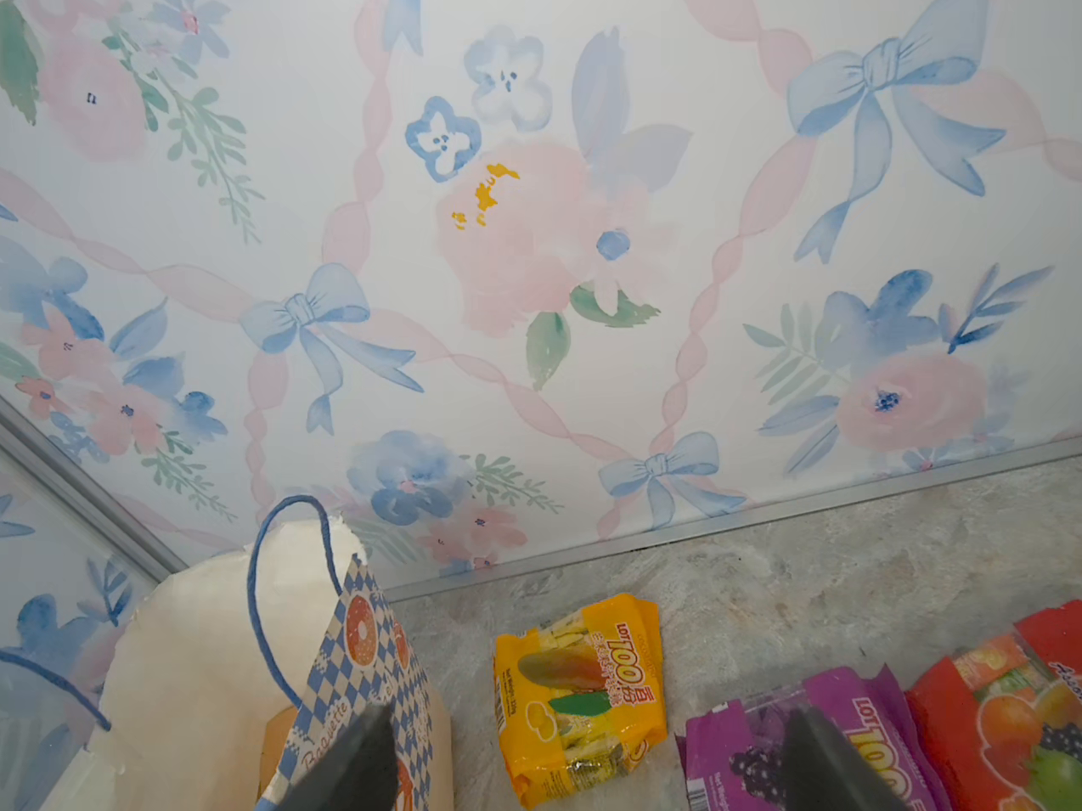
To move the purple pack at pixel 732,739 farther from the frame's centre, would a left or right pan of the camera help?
left
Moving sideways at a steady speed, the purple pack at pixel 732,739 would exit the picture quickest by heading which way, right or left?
right
